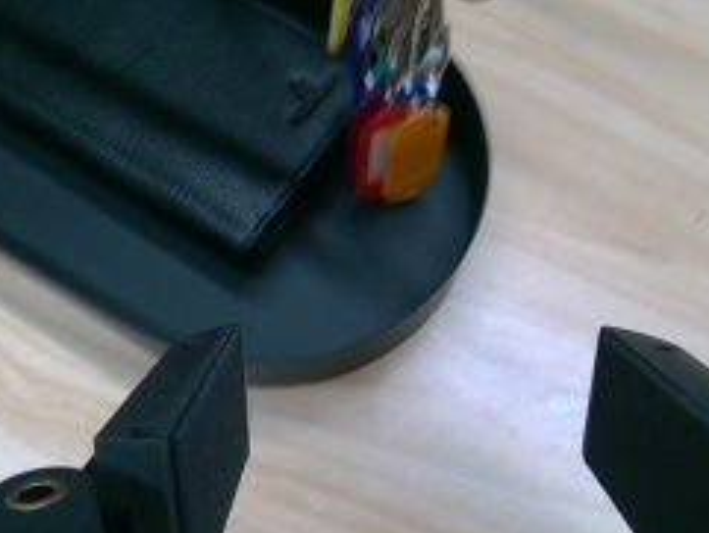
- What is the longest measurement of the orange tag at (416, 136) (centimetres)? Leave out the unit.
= 3.4
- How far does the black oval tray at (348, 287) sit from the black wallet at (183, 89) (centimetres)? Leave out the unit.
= 9.3
